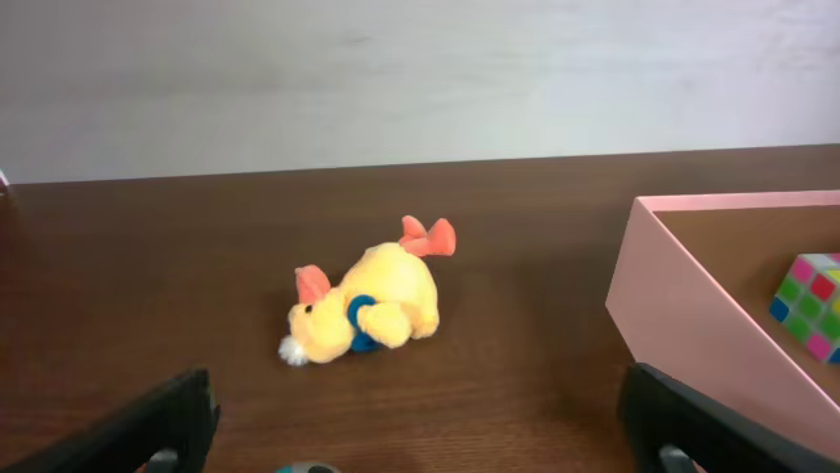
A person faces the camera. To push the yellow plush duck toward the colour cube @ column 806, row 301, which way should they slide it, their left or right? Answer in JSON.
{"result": "left"}
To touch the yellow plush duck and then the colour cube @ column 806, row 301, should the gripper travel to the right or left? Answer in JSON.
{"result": "right"}
